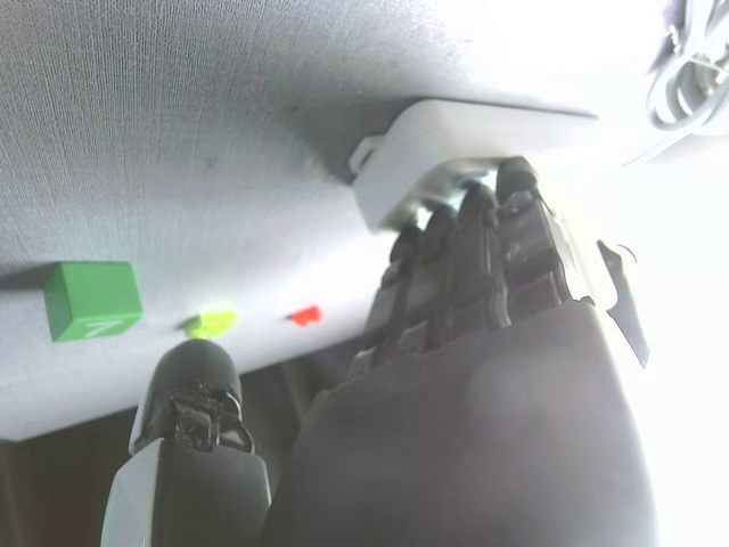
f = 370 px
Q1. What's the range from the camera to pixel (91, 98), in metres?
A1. 0.088 m

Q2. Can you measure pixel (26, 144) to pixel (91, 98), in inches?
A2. 0.9 in

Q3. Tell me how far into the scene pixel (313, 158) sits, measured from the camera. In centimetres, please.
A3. 14.6 cm

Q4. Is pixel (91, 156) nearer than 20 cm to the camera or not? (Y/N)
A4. Y

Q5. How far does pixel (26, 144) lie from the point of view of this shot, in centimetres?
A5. 9.1 cm

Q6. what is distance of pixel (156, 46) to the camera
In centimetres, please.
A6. 8.3 cm

